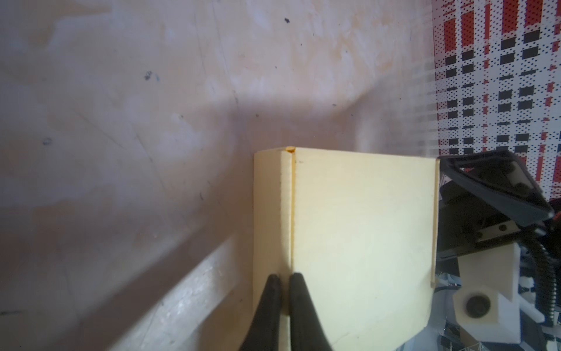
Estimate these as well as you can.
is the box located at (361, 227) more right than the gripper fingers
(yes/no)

yes

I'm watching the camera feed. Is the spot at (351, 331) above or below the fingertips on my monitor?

below

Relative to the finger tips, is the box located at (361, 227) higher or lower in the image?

higher

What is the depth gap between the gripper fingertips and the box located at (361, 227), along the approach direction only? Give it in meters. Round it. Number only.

0.03

